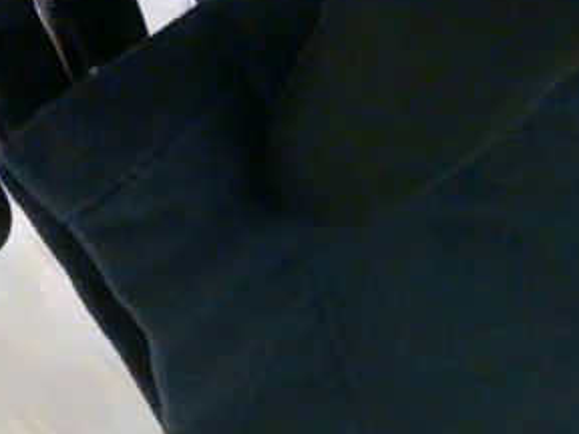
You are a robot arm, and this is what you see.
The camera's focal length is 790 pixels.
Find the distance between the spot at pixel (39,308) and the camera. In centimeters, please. 57.9 centimeters
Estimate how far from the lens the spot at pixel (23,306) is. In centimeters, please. 57.9 centimeters
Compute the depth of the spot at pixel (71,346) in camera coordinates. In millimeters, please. 568 millimeters
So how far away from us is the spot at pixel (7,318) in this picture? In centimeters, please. 57.4 centimeters
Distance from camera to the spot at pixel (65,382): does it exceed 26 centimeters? yes
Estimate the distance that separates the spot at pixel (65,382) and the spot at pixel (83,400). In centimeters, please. 2.0 centimeters
